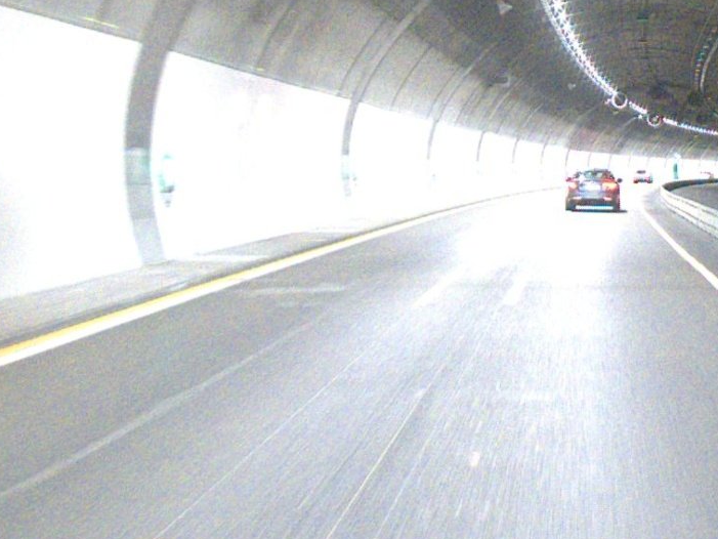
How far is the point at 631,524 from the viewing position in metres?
7.11

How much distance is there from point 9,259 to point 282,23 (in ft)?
43.9

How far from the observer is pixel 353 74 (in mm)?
41990

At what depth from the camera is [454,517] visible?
7.22m

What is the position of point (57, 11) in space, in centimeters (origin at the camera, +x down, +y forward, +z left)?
(-286, 1978, 346)

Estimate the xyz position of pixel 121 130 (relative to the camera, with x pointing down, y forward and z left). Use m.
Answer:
(-1.85, 23.56, 3.25)

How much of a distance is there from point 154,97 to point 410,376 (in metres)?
13.8

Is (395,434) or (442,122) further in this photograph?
(442,122)

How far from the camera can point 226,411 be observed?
10555 mm

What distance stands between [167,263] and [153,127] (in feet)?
6.68

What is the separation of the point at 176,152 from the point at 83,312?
32.6 ft

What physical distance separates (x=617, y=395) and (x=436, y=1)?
115ft

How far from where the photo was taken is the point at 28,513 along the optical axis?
25.0ft

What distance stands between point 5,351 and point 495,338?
4.01 m

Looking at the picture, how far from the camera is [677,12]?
72543 mm

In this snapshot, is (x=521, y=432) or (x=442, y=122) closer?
(x=521, y=432)

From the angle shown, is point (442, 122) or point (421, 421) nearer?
point (421, 421)

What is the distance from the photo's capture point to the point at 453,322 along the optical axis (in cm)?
1622

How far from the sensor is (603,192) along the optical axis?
54.6m

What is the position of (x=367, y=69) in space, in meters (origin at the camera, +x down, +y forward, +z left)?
(-4.95, 43.26, -0.21)

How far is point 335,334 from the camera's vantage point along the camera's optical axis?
1497 centimetres
